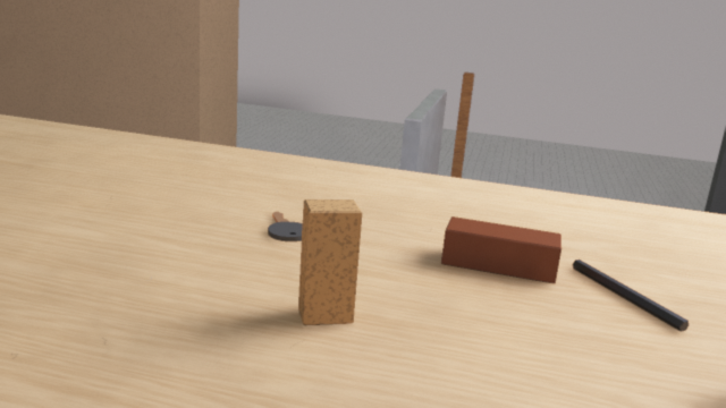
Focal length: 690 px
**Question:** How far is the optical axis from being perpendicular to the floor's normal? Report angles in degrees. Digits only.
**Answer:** 19

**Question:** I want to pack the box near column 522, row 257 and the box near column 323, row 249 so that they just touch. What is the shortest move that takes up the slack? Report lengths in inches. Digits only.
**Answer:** 2.9

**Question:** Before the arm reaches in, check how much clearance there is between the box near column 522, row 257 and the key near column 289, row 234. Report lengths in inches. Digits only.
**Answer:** 3.0

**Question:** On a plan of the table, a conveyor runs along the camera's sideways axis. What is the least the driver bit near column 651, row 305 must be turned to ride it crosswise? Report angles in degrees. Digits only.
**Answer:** 27

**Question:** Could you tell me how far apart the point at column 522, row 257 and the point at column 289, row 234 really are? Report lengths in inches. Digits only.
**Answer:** 5.0

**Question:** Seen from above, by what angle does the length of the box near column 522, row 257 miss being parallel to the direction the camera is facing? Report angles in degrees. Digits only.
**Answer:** 77

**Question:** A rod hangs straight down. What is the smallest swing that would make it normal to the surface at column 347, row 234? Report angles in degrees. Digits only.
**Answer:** 90

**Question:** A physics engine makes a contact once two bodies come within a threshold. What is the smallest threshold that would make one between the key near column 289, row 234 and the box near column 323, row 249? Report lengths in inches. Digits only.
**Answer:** 3.1

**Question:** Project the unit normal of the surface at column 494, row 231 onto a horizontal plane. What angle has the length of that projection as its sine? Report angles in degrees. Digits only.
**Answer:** 1

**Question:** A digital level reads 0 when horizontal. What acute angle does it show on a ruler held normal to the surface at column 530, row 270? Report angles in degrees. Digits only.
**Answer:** 0

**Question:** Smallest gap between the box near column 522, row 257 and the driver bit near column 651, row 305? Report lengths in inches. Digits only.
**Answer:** 0.3

